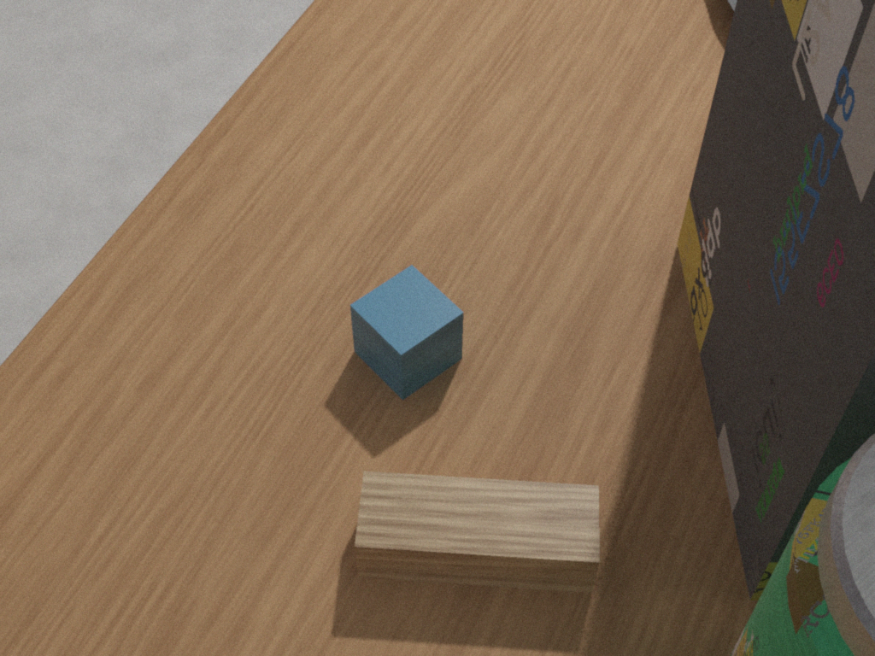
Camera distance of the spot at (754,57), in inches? 14.9 inches
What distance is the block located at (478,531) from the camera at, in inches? 15.4 inches
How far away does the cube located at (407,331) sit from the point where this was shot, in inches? 17.0 inches
